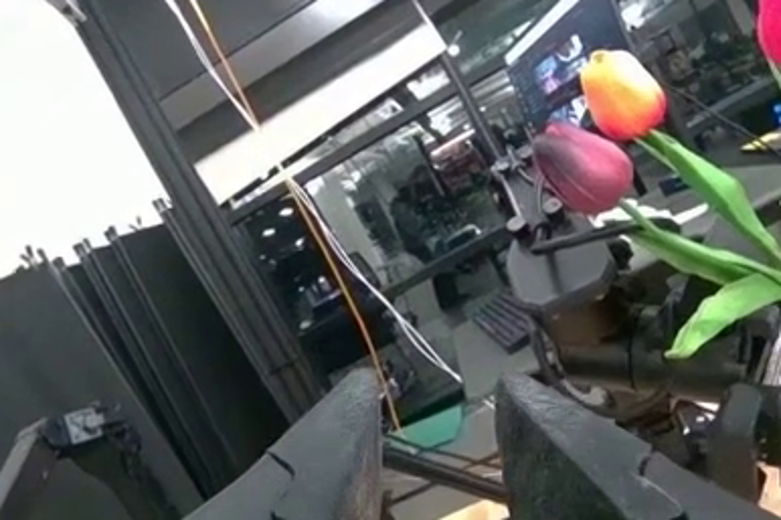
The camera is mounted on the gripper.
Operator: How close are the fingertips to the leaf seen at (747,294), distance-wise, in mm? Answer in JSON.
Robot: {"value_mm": 290}
